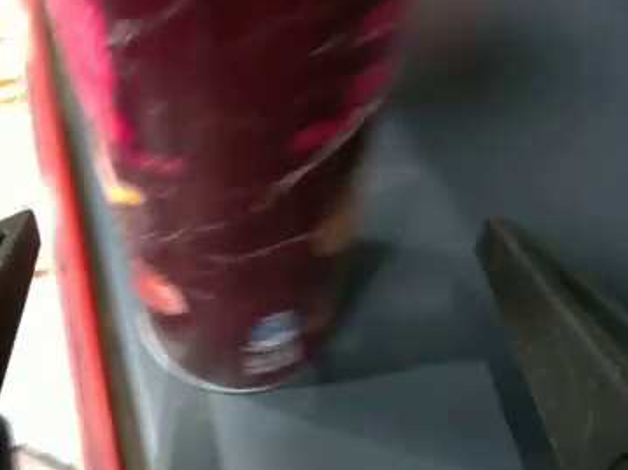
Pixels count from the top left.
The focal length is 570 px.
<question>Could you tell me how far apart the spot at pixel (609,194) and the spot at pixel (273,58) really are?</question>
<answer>19.8 centimetres</answer>
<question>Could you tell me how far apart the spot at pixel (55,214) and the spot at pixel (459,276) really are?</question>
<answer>15.7 centimetres</answer>
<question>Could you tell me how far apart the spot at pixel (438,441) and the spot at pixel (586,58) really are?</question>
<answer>20.3 centimetres</answer>
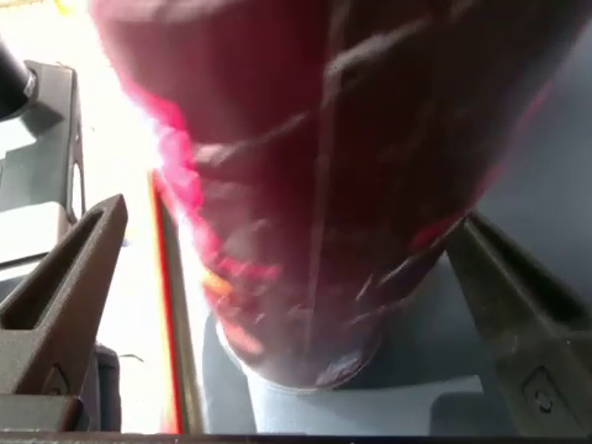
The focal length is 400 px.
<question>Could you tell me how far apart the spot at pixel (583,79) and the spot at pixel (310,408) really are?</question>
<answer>24.1 centimetres</answer>
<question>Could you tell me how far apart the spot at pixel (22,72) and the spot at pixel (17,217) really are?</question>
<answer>14.9 centimetres</answer>
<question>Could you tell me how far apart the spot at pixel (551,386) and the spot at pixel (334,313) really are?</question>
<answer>4.3 centimetres</answer>
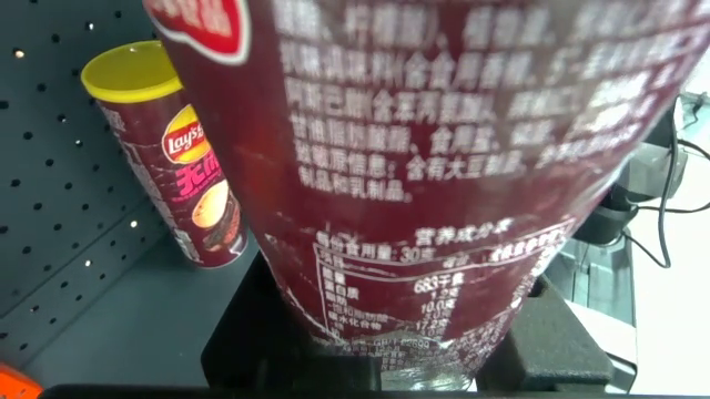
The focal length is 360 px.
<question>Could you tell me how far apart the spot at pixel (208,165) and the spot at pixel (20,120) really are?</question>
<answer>12.1 centimetres</answer>
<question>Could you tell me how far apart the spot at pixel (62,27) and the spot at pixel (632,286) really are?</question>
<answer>68.7 centimetres</answer>
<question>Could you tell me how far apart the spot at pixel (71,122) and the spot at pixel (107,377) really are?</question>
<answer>20.1 centimetres</answer>
